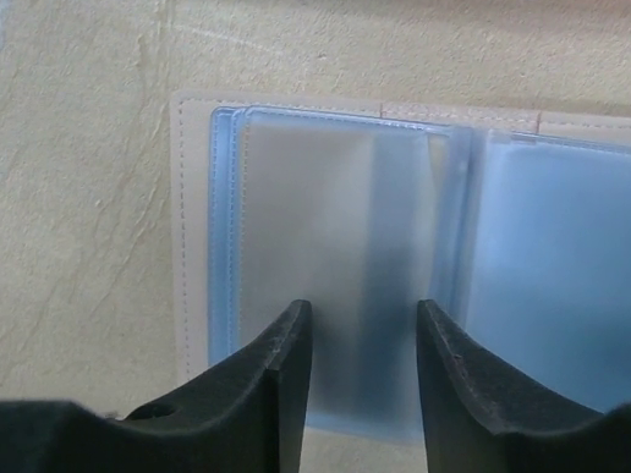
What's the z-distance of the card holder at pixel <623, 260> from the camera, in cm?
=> The depth is 14.5 centimetres.
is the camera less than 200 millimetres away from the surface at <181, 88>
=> yes
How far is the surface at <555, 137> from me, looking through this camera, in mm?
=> Close to 142 millimetres.
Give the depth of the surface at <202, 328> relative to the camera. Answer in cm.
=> 17.0 centimetres, roughly.
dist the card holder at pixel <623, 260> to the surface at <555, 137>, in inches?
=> Estimated: 1.6 inches.
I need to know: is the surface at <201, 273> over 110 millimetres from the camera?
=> yes
